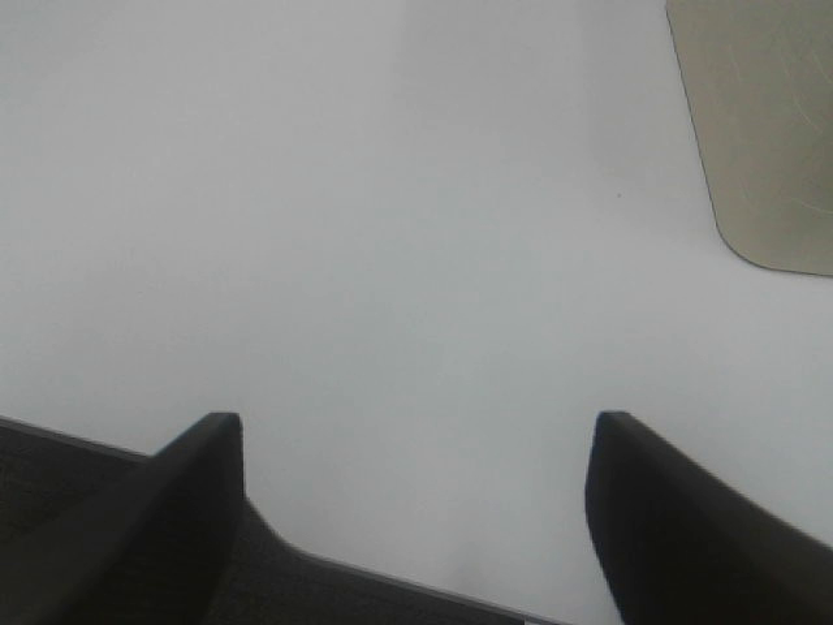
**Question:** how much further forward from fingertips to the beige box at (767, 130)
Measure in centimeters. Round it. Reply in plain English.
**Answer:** The fingertips would draw even with the beige box at (767, 130) after a forward move of 29 cm.

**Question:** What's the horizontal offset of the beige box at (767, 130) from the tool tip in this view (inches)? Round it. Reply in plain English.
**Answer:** Laterally, the beige box at (767, 130) lies away from the gripper tips by 8 in right.

